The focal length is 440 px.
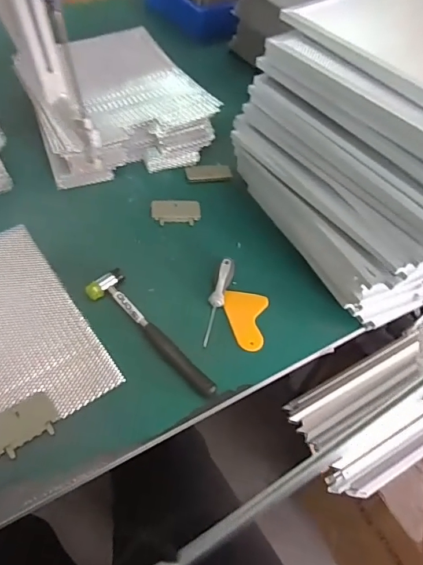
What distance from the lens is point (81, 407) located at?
0.545 m

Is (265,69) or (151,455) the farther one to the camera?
(151,455)

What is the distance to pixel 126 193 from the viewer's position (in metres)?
0.785

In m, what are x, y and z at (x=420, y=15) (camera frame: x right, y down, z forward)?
(0.247, -0.323, 0.574)

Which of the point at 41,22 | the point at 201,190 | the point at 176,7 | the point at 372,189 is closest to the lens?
the point at 41,22

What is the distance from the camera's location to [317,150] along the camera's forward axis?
1.981 ft

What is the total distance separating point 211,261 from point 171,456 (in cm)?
34.6

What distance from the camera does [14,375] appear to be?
0.554m

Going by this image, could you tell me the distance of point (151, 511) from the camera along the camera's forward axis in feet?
2.281

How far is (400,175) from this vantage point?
52.3 cm

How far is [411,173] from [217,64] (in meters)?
0.797

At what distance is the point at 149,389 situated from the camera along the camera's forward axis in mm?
576

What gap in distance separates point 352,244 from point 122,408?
1.230 ft

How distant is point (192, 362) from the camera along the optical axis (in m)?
0.601

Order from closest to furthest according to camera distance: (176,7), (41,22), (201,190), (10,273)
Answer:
(41,22)
(10,273)
(201,190)
(176,7)

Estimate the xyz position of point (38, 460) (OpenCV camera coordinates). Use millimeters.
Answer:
(-216, 219, 508)

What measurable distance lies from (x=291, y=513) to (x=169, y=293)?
2.360ft

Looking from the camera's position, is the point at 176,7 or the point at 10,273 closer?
the point at 10,273

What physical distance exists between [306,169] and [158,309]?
0.287 meters

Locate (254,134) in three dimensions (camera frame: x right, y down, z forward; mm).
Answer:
(58, -220, 674)

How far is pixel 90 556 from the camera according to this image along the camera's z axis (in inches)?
37.88

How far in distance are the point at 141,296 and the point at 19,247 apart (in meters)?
0.221

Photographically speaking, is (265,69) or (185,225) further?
(185,225)
